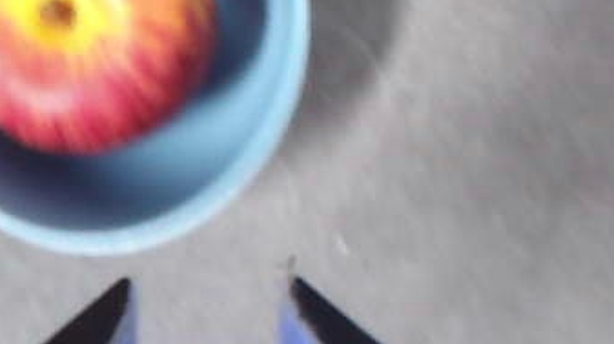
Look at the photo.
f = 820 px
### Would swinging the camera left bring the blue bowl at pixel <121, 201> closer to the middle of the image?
yes

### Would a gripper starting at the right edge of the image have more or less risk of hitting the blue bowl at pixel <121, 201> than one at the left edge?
less

